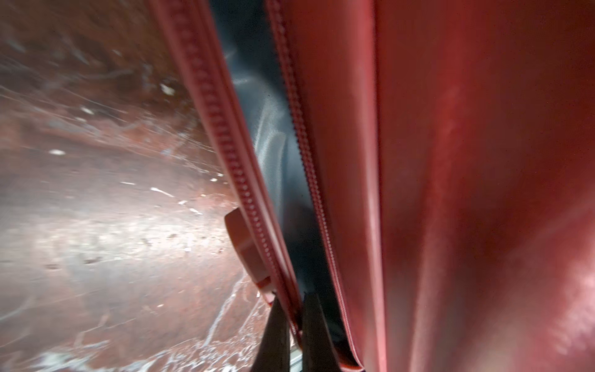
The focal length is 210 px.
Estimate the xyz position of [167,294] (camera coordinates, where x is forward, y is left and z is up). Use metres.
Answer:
(0.172, 0.107, -0.085)

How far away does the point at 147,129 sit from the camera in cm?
13.0

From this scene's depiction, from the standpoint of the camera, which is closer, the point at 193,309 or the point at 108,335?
the point at 108,335

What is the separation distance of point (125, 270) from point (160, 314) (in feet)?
0.173

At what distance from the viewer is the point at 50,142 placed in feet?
0.351

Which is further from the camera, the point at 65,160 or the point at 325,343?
the point at 65,160

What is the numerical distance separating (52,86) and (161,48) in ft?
0.176

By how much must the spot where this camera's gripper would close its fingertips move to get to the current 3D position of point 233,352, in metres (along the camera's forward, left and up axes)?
(0.149, 0.074, -0.133)

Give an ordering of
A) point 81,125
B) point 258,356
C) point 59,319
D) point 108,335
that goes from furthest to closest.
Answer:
point 108,335 → point 59,319 → point 81,125 → point 258,356

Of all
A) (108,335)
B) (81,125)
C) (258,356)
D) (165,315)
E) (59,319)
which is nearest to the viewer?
(258,356)

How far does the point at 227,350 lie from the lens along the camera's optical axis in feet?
0.773

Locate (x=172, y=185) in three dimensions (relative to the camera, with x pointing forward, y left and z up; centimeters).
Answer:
(14.8, 8.8, 0.0)

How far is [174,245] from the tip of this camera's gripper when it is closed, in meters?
0.117

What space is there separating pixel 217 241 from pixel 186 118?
0.327 feet

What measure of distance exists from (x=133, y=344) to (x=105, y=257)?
0.081 metres

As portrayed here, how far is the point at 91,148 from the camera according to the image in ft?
0.383

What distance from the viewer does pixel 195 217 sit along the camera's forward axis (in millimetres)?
166

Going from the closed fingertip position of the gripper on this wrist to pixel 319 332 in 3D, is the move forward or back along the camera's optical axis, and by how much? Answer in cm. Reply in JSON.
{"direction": "back", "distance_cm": 2.6}

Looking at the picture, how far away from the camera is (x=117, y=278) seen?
14.5cm

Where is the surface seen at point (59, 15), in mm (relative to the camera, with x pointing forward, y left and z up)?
(96, 110, 73)

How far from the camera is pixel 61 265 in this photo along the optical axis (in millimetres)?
125

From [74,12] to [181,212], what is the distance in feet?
0.375

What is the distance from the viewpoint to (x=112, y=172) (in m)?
0.126

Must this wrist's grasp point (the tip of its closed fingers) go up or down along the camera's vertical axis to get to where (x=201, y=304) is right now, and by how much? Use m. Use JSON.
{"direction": "down", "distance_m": 0.055}

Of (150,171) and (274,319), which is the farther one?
(150,171)

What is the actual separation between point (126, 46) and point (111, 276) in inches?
5.39

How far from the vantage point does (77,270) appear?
130 mm
